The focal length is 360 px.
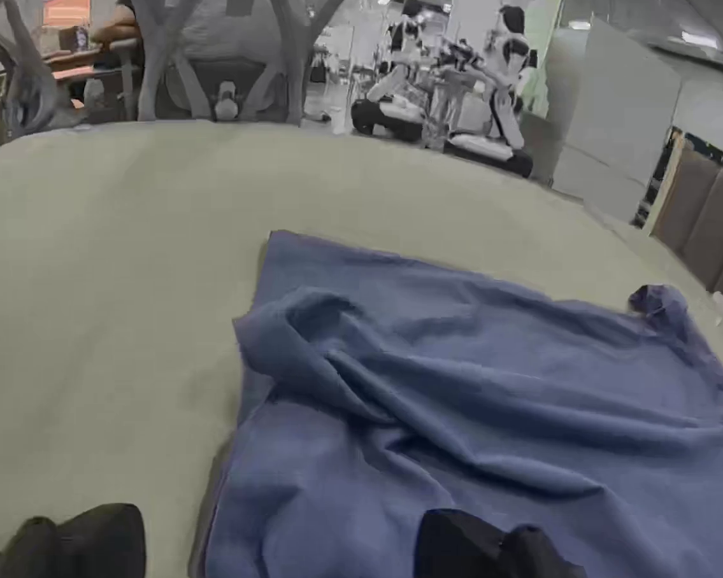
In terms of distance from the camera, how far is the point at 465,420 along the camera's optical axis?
0.565 feet

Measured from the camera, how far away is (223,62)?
74.0cm

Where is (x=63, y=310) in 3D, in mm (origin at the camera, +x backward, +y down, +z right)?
(-181, 6, -192)

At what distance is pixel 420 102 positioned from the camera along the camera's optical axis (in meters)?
3.58

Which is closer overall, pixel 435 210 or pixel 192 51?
pixel 435 210

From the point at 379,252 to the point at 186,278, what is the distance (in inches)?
6.07

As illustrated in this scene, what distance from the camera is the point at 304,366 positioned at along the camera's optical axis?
14.2cm

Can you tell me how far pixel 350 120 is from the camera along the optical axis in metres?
3.71

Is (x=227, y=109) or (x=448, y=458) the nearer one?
(x=448, y=458)

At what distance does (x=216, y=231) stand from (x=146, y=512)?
24.8cm

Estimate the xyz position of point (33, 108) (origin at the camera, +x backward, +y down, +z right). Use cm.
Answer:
(-80.2, -70.4, -104.7)

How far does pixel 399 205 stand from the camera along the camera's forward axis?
456 mm

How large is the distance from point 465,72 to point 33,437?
334.5 cm

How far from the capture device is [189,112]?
0.79m

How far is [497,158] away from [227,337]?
2.89 meters

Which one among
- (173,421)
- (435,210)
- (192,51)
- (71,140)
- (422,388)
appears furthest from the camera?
(192,51)

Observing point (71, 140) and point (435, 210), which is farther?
point (71, 140)

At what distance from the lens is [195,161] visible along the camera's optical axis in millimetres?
476

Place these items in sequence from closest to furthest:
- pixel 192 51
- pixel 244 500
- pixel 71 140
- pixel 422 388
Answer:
pixel 244 500 < pixel 422 388 < pixel 71 140 < pixel 192 51

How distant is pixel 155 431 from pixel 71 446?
42mm

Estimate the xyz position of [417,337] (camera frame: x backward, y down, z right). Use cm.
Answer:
(-22.8, 2.9, 3.6)

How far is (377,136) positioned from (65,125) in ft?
9.55

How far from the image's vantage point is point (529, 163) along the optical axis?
8.720 feet
